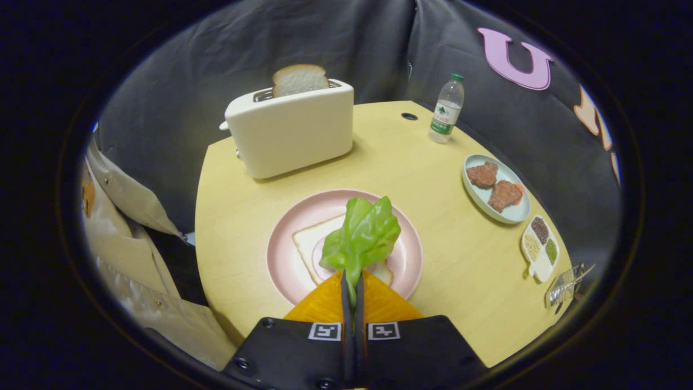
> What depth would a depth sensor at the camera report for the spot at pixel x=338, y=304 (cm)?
8.9 cm.
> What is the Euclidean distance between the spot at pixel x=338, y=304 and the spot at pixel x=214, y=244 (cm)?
27.7 cm.
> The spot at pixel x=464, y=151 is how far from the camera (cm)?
42.3 cm.
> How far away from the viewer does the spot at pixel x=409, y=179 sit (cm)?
35.1 cm.
